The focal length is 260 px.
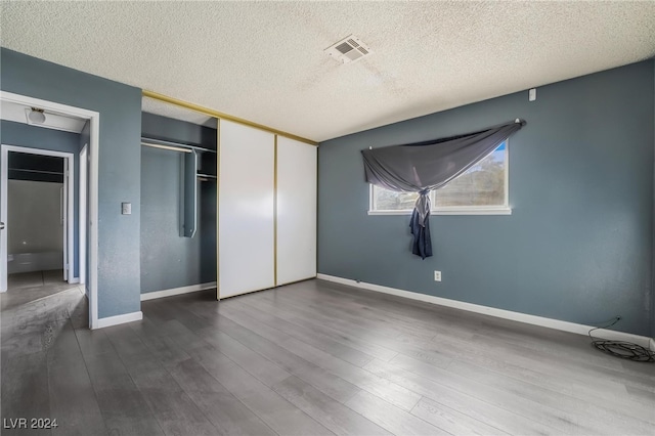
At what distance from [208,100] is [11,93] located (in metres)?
1.58

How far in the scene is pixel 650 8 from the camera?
1678mm

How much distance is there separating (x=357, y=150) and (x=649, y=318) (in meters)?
3.64

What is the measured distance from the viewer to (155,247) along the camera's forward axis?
3.57m

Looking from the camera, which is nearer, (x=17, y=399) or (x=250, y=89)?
(x=17, y=399)

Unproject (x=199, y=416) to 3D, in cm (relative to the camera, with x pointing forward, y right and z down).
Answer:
(144, -71, 109)

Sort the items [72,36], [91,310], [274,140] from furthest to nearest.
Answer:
[274,140] → [91,310] → [72,36]

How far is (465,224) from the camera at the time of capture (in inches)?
125

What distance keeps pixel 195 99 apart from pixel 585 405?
4.28m

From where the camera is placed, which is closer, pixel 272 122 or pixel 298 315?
pixel 298 315

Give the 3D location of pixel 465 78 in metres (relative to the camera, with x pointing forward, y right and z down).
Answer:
(2.57, 1.36, -1.38)

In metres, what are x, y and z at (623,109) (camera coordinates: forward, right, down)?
(2.35, 2.67, -0.98)

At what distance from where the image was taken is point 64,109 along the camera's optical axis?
243 cm

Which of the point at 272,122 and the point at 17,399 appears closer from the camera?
the point at 17,399

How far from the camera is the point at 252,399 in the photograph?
1571 millimetres

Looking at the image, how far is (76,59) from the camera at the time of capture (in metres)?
2.31

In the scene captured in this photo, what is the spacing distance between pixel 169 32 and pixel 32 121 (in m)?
2.71

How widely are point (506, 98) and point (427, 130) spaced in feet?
2.97

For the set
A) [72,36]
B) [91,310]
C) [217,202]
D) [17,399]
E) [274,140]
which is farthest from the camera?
[274,140]

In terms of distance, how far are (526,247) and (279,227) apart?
10.6 feet

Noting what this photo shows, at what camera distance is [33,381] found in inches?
67.9

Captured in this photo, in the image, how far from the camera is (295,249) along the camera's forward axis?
4.50 metres

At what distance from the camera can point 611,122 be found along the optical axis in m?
2.40
